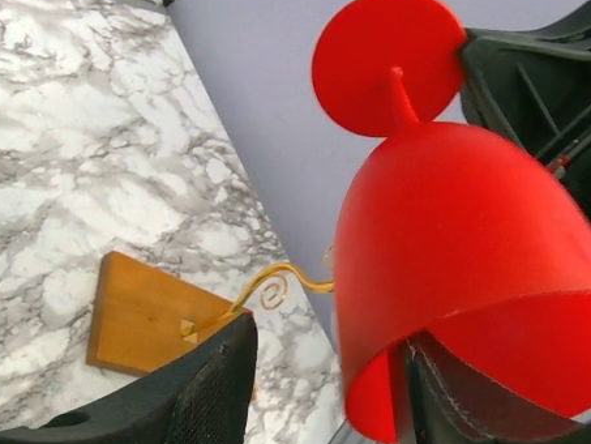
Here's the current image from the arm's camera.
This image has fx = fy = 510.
Can you estimate how far the point at (x=22, y=323) is from the point at (x=101, y=1)?
A. 100.3 cm B. 434.2 cm C. 48.2 cm D. 208.7 cm
Answer: C. 48.2 cm
Between the point at (x=93, y=1) and the point at (x=22, y=323), which is at greater depth?
A. the point at (x=93, y=1) B. the point at (x=22, y=323)
Answer: A. the point at (x=93, y=1)
The point at (x=467, y=299) from the point at (x=141, y=146), distance?
A. 62.3 cm B. 232.6 cm C. 32.2 cm D. 120.4 cm
Answer: A. 62.3 cm
what is distance of the point at (x=101, y=1) to the camera
A. 49.6 cm B. 74.7 cm
Answer: B. 74.7 cm
